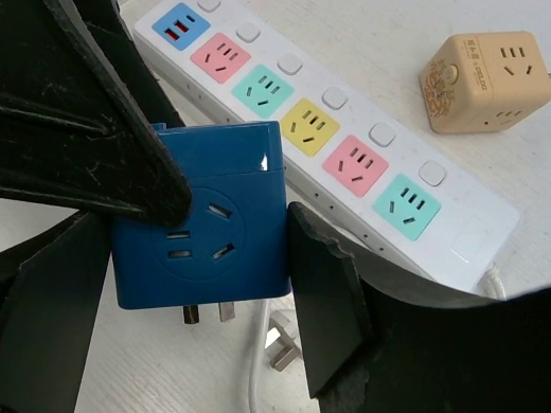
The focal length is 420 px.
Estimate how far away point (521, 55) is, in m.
0.279
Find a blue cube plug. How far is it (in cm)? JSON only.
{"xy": [228, 253], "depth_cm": 13.4}
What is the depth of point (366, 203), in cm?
27.1
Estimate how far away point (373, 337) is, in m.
0.069
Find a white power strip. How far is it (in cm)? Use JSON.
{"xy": [371, 177], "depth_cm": 27.7}
